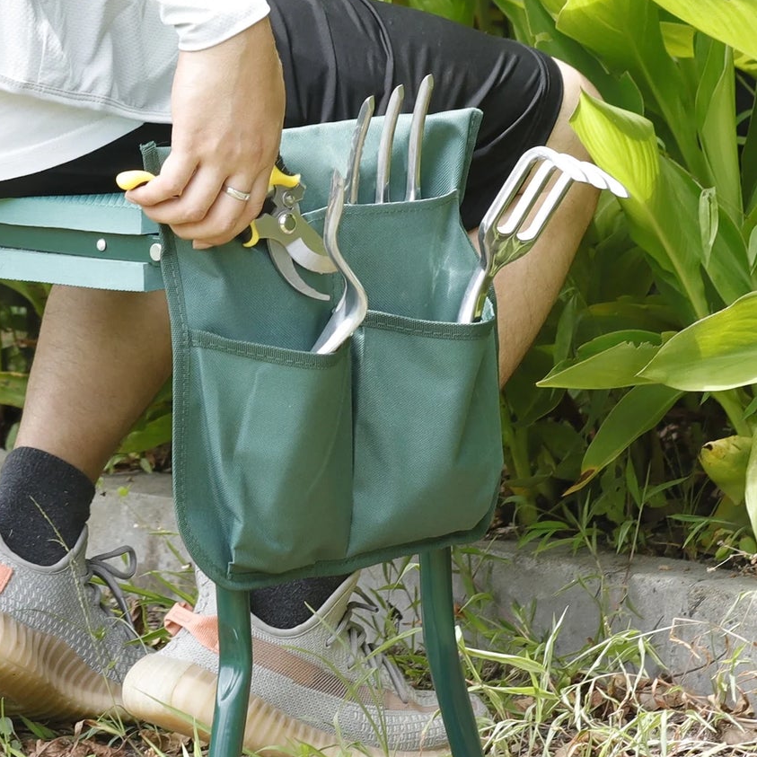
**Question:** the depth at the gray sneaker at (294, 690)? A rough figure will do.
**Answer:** 1.8 m

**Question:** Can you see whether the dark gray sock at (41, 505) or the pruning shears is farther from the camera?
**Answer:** The dark gray sock

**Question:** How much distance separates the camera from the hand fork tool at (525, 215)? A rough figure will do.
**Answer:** 1.6 m

